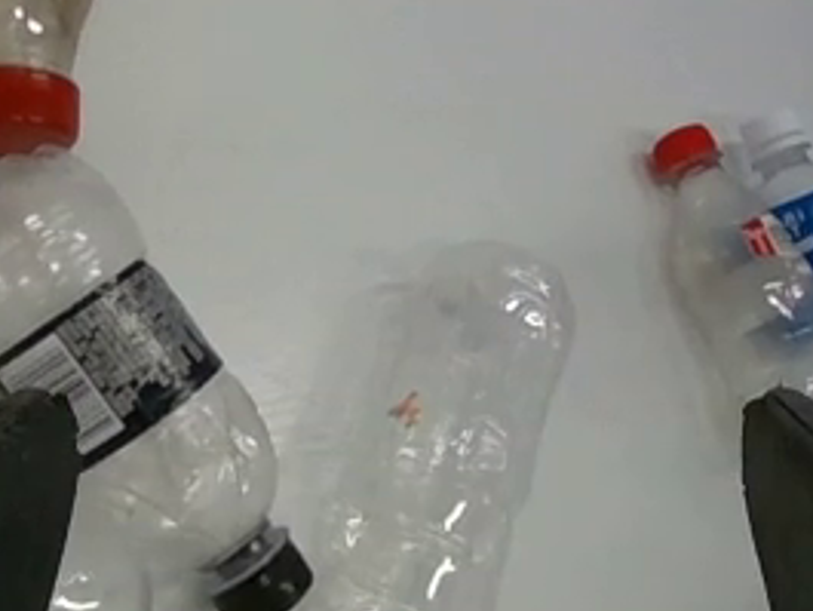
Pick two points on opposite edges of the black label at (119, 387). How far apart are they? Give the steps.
Real size ~ 3.9 cm
Endpoints: (68, 312), (148, 428)
Size in pixels = sqrt((148 - 68)**2 + (428 - 312)**2) = 141 px
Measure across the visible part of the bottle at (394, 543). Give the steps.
Real size ~ 6.3 cm
Endpoints: (326, 524), (500, 573)
Size in pixels = sqrt((500 - 326)**2 + (573 - 524)**2) = 181 px
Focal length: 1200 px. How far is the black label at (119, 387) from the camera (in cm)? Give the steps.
Distance = focal length * real size / size in pixels = 1200 * 3.9 / 141 = 33.2 cm
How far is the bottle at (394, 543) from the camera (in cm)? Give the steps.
Distance = focal length * real size / size in pixels = 1200 * 6.3 / 181 = 41.8 cm
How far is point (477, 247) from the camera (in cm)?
50.6
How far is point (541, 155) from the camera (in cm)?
54.8
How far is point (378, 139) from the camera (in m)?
0.491
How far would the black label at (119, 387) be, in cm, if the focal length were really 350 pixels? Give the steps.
Distance = focal length * real size / size in pixels = 350 * 3.9 / 141 = 9.7 cm
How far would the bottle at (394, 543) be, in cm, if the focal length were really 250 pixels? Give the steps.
Distance = focal length * real size / size in pixels = 250 * 6.3 / 181 = 8.7 cm
